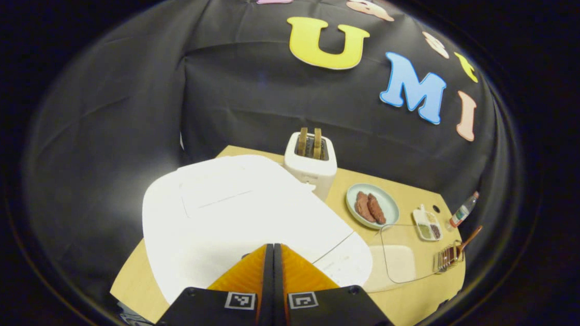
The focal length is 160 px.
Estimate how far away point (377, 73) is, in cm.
44.7
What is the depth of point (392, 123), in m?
0.554
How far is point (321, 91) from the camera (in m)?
0.572
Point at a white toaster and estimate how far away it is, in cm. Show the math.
Pixel: (314, 171)
Endpoints: (284, 154), (335, 173)
Size in the image = sqrt((335 - 284)**2 + (173 - 154)**2) = 54 px
Real size ~ 14.2 cm
Distance from the camera = focal length * real size / size in the image = 160 * 14.2 / 54 = 42.1 cm
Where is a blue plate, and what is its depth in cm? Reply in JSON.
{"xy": [386, 202], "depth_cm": 51.9}
